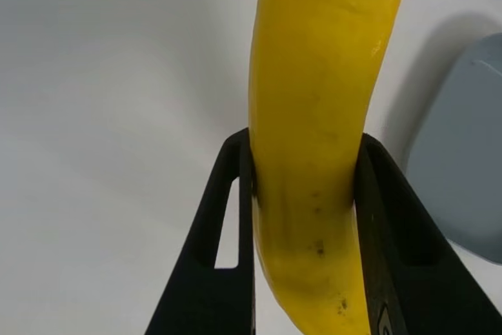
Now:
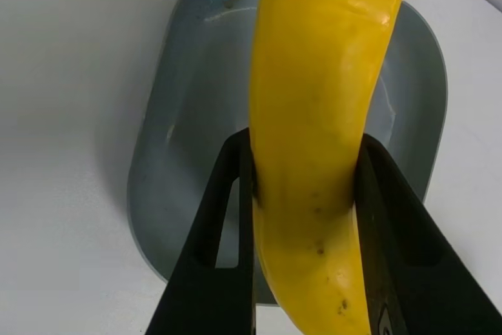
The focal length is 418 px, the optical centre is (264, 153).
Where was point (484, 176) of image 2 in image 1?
out of view
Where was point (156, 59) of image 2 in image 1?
[422, 87]
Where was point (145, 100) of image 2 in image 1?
[411, 109]
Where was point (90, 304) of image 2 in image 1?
hidden
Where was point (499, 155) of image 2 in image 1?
out of view
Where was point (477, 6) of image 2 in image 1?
out of view
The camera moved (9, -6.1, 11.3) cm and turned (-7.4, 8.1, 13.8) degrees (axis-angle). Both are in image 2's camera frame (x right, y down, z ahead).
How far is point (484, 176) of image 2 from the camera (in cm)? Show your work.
In image 1: out of view, so can't triangulate
Depth by eye ≈ 26.1 cm
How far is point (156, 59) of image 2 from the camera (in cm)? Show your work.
In image 1: (422, 87)
Lens distortion: small
Corrected for the turn = (422, 87) rotated by (7.4, -8.1, -13.8) degrees = (336, 5)
Parallax in x = 336 − 156 = 180 px
Pixels from centre = 336 − 264 = 72 px
Depth = (focal length × move right − pixels from centre × move ahead) / parallax = (418 × 9 − 72 × 11.3) / 180 = (3762 − 813.6) / 180 = 2948.4 / 180 = 16.4 cm
